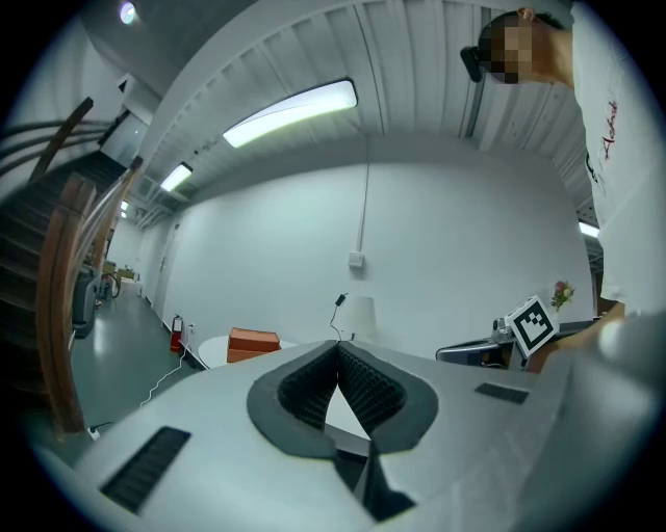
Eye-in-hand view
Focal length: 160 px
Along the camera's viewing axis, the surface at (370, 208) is 1056 mm out.
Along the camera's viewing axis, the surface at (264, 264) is 1218 mm out.
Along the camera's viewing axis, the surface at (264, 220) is 1367 mm out.
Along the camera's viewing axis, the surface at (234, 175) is 1918 mm out.
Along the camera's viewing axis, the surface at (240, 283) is 1260 mm out.
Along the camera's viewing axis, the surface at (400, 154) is 1111 mm out.
